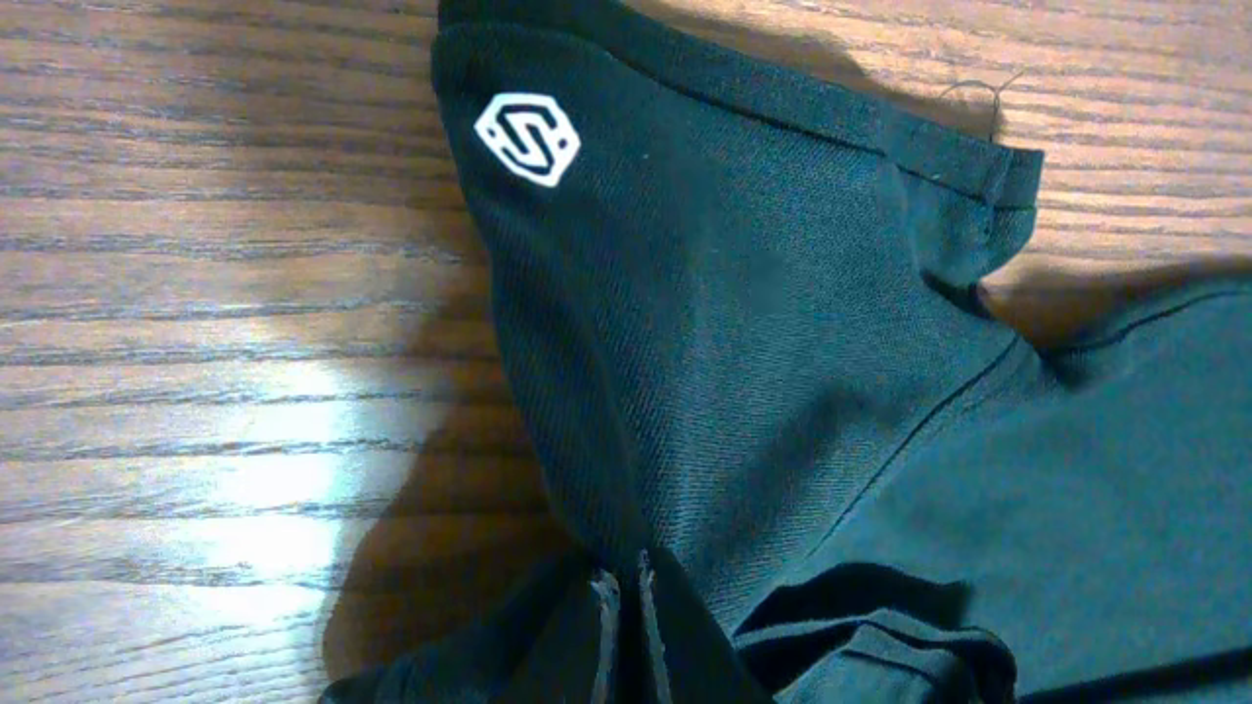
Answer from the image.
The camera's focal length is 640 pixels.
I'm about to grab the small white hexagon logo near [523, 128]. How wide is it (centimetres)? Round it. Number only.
2
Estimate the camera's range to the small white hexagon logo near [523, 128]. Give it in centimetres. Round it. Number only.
13
